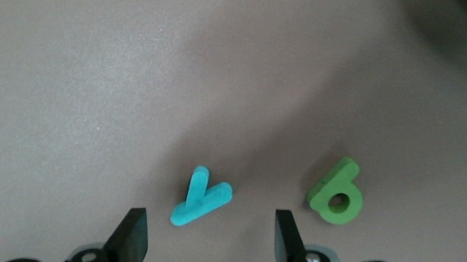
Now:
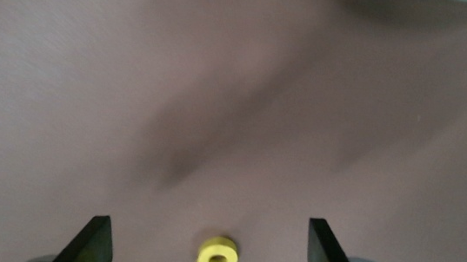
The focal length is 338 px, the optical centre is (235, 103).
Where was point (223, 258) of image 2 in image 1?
out of view
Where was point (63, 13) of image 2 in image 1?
[206, 106]
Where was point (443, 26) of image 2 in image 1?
out of view
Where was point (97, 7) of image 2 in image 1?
[238, 99]
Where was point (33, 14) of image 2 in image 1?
[179, 109]
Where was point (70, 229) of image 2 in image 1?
out of view
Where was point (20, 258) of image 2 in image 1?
out of view
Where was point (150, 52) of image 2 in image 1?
[287, 138]
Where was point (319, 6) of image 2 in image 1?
[458, 83]
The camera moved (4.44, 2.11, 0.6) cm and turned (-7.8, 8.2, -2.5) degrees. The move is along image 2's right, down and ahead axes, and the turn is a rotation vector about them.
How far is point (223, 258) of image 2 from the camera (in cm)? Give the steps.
Same point in image 1: out of view, so can't triangulate
Depth by eye ≈ 21.2 cm
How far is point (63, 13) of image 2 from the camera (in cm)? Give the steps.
Same point in image 1: (206, 106)
Lens distortion: small
With the camera's turn undone = (206, 106) rotated by (7.8, -8.2, 2.5) degrees = (157, 57)
Shift in x = 157 - 63 = 94 px
Pixels from centre = 157 - 235 = -78 px
Depth = (focal length · move right - pixels from centre · move ahead) / shift = (338 · 4.44 - (-78) · 0.6) / 94 = (1500.72 - (-46.8)) / 94 = 1547.52 / 94 = 16.5 cm
